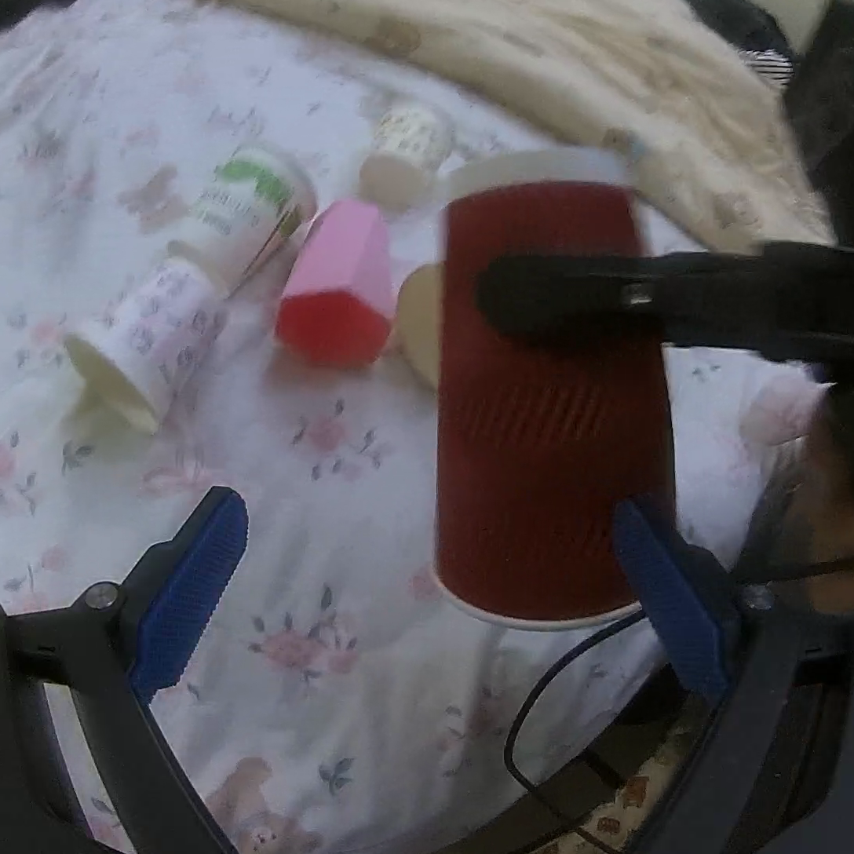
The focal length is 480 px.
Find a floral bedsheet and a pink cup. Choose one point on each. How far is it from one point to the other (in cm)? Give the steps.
Floral bedsheet: at (340, 710), depth ≈ 18.0 cm
Pink cup: at (336, 314), depth ≈ 25.0 cm
Difference in the image plane ≈ 18.8 cm
Depth difference = 25.0 − 18.0 = 7.0 cm
Distance = √(difference in the image plane² + depth difference²) = √(18.8² + 7.0²) = 20.1 cm
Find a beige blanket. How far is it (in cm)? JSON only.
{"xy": [571, 37], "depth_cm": 56.2}
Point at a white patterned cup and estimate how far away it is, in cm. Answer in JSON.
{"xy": [140, 352], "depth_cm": 18.9}
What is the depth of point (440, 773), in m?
0.168
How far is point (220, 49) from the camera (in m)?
0.419
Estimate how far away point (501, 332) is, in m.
0.114
